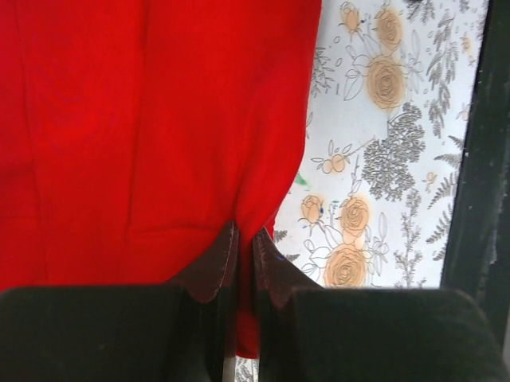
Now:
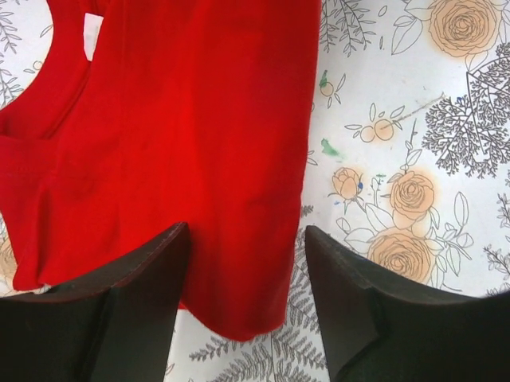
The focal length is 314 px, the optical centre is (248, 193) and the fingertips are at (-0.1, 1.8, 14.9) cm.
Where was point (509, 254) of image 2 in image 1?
[405, 255]
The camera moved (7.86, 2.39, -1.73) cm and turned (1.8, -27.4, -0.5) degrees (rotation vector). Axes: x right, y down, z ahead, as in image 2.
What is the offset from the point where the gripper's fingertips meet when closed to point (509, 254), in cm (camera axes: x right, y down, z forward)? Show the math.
In image 1: (405, 255)
Lens distortion: small
With the camera's turn undone = (405, 255) rotated by (-1.8, 27.4, 0.5) degrees = (682, 304)
Disparity in x = 682 - 509 = 173 px
Pixels from centre = 682 - 248 = 434 px
Depth = (focal length × move right - pixels from centre × move ahead) / disparity = (314 × 7.86 - 434 × (-1.73)) / 173 = (2468.04 - (-750.82)) / 173 = 3218.86 / 173 = 18.6 cm
Right of the camera ≈ 15.7 cm
Down from the camera ≈ 3.6 cm
Offset = (right, down, depth) - fingertips = (15.7, 3.6, 18.6) - (-0.1, 1.8, 14.9) = (15.8, 1.8, 3.7) cm
Would closing now pinch that exact spot? no
